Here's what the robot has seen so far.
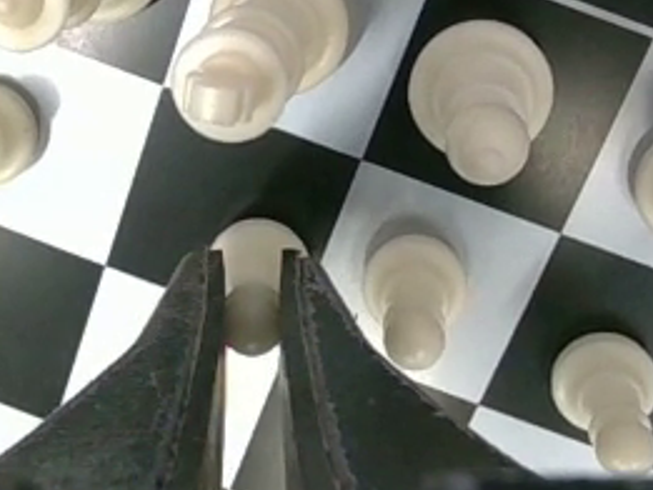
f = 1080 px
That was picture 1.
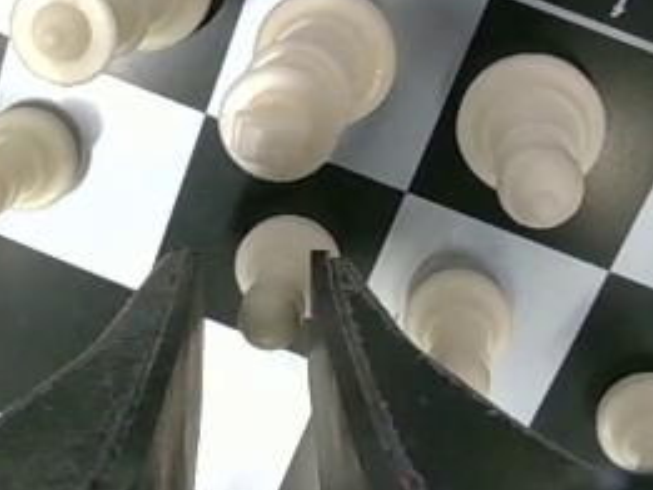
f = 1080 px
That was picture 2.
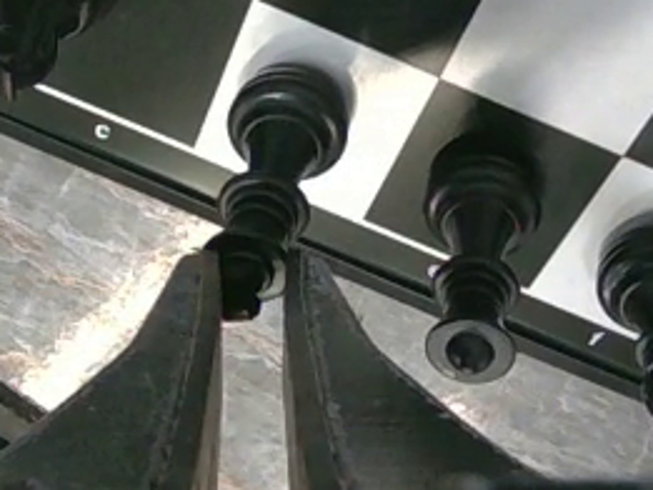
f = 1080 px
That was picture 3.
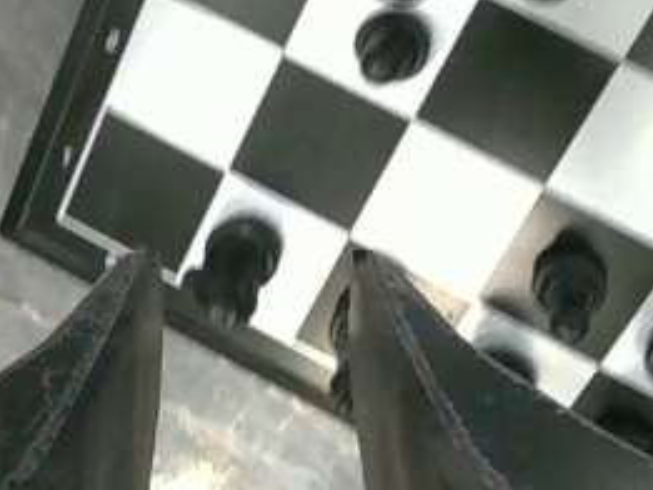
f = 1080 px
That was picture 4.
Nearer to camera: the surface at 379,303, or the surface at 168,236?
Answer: surface at 379,303
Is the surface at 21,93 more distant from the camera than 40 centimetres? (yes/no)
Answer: No
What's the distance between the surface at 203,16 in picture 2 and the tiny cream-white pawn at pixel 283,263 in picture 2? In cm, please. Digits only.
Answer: 4
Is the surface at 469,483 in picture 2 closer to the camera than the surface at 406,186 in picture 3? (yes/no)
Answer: Yes
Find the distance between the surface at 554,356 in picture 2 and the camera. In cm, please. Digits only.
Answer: 17
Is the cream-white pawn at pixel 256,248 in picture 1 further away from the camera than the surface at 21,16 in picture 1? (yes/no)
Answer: Yes
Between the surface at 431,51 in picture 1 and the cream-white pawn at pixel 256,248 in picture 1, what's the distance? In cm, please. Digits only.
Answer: 4
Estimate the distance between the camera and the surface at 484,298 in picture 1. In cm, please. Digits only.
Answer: 17
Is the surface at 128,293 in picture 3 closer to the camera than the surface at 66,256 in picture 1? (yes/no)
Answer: No
